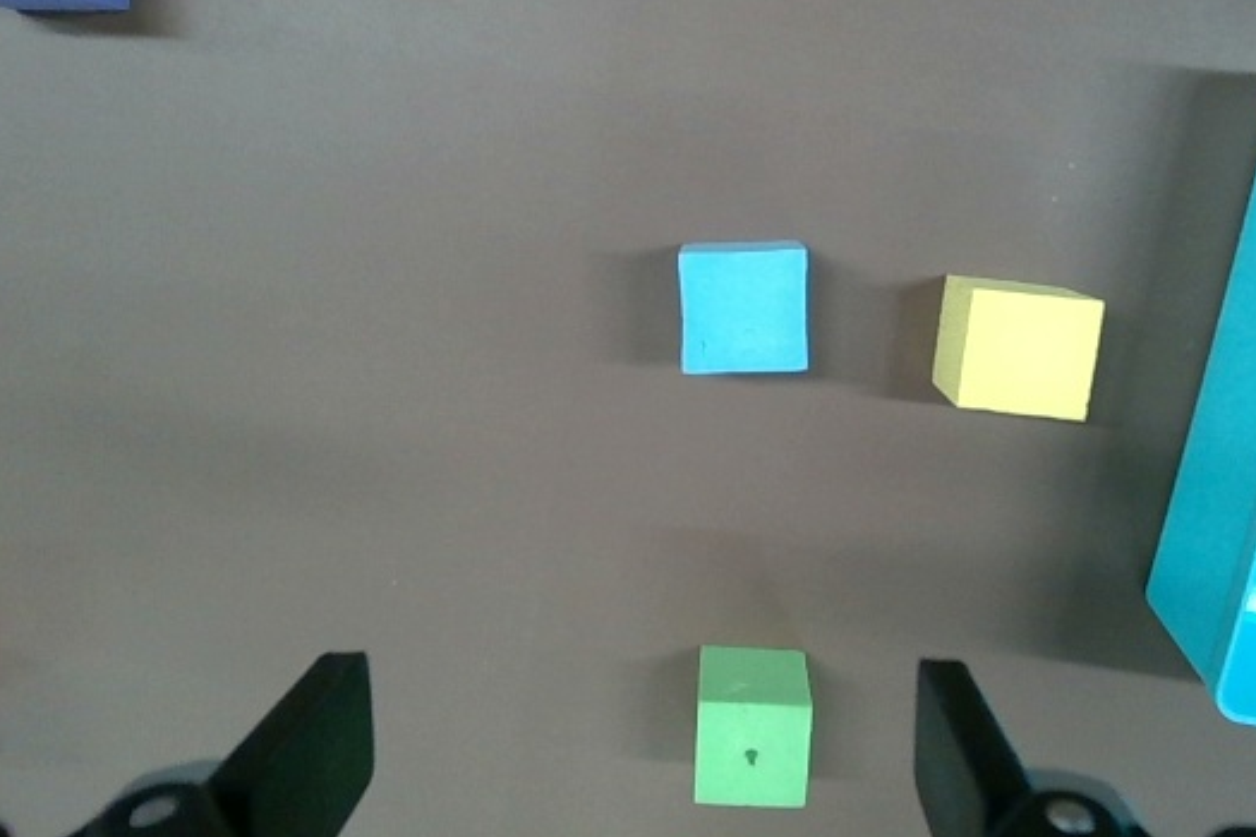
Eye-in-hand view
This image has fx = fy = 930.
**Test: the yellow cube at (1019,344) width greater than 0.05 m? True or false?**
True

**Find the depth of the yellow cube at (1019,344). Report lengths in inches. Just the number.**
17.5

